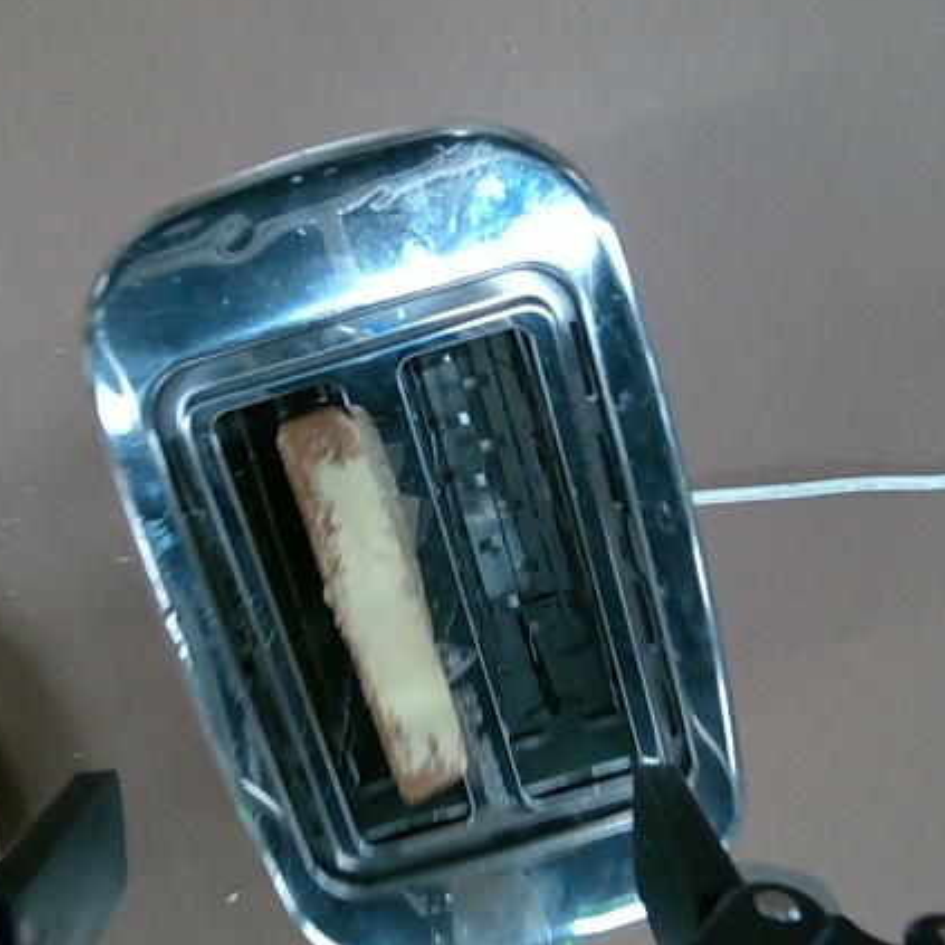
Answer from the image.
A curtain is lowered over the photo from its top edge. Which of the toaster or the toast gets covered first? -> The toaster.
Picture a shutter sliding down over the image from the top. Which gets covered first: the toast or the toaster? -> The toaster.
